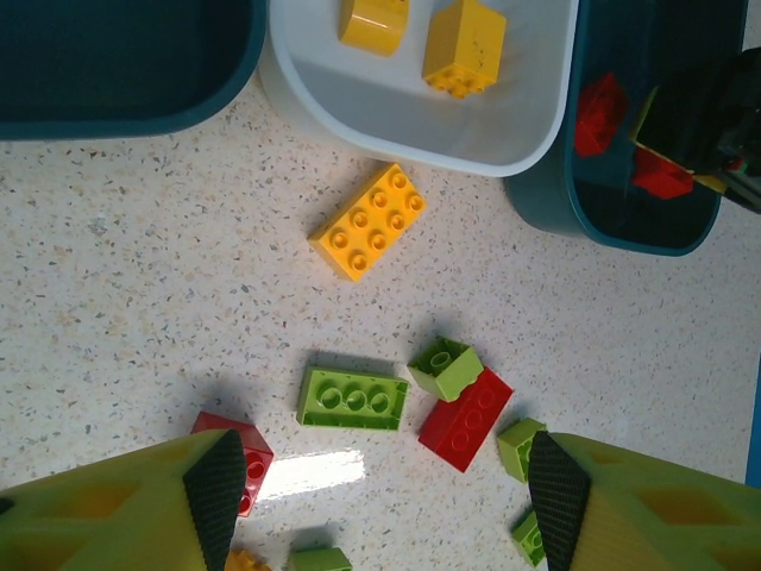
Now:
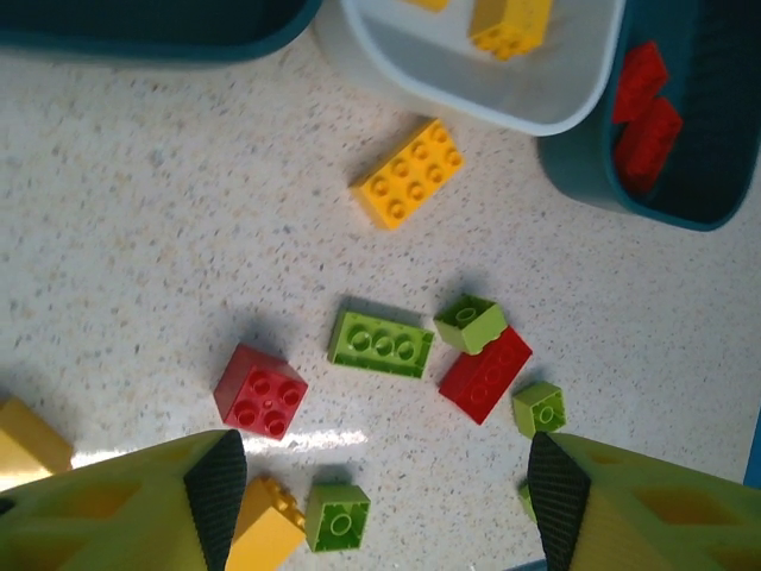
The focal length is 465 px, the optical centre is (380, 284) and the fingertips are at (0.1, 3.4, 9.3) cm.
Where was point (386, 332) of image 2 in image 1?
[357, 386]
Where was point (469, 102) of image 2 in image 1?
[424, 151]
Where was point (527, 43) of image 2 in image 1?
[481, 81]
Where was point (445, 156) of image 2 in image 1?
[405, 201]
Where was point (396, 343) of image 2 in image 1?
[369, 395]
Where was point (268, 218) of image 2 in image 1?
[223, 278]
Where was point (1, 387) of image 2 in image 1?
out of view
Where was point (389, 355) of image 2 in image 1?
[362, 408]
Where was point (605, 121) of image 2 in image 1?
[567, 151]
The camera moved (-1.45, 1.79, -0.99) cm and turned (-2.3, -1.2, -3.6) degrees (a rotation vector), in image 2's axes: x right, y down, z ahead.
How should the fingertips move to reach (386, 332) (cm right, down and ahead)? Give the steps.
Same point in image 1: (357, 386)
Lens distortion: small
With the camera's turn undone = (357, 386) rotated by (2.3, 1.2, 3.6) degrees = (361, 365)
Shift in y = 365 - 332 = 33 px
Pixels from centre = 365 - 284 = 81 px
Depth = (focal length * move down - pixels from centre * move ahead) / shift = (465 * 1.79 - 81 * (-0.99)) / 33 = (832.35 - (-80.19)) / 33 = 912.54 / 33 = 27.7 cm
Right of the camera = (x - centre x) * depth / focal length = (386 - 380) * 27.7 / 465 = 0.4 cm
Down from the camera = (y - centre y) * depth / focal length = (332 - 284) * 27.7 / 465 = 2.9 cm
Offset = (right, down, depth) - fingertips = (0.4, 2.9, 27.7) - (0.1, 3.4, 9.3) = (0.3, -0.5, 18.4) cm
Would closing now pinch that exact spot? no
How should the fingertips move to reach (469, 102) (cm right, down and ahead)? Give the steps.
Same point in image 1: (424, 151)
Lens distortion: small
With the camera's turn undone = (424, 151) rotated by (2.3, 1.2, 3.6) degrees = (443, 134)
Shift in y = 134 - 102 = 32 px
Pixels from centre = 134 - 284 = -150 px
Depth = (focal length * move down - pixels from centre * move ahead) / shift = (465 * 1.79 - (-150) * (-0.99)) / 32 = (832.35 - 148.5) / 32 = 683.85 / 32 = 21.4 cm
Right of the camera = (x - centre x) * depth / focal length = (469 - 380) * 21.4 / 465 = 4.1 cm
Down from the camera = (y - centre y) * depth / focal length = (102 - 284) * 21.4 / 465 = -8.4 cm
Offset = (right, down, depth) - fingertips = (4.1, -8.4, 21.4) - (0.1, 3.4, 9.3) = (4.0, -11.8, 12.1) cm
Would closing now pinch that exact spot? no
